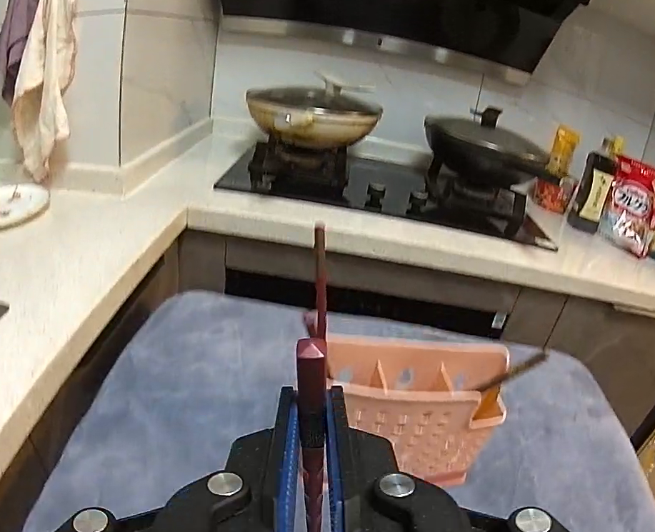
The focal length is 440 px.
The estimated depth of the spot at (292, 47) from the camera is one hundred sixteen centimetres.
The distance separating the spot at (587, 41) and the spot at (249, 43) is roughly one hundred four centimetres.
The segment joining the spot at (257, 69) and the spot at (643, 411) has a length of one hundred fifty-three centimetres.
The distance between the camera and the spot at (217, 14) comes out to one hundred nine centimetres.
As the crow flies, the spot at (526, 118) to the spot at (217, 14) is ninety-seven centimetres.
